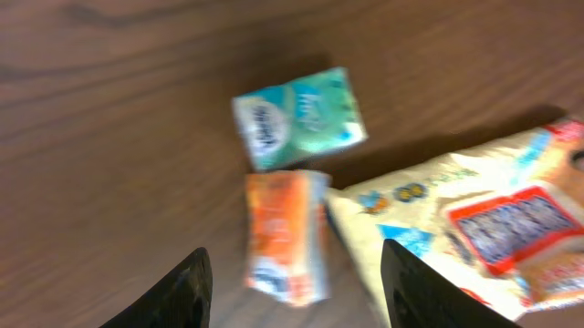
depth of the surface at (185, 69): 8 inches
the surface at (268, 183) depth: 7 inches
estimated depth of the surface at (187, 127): 8 inches
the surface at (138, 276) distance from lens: 8 inches
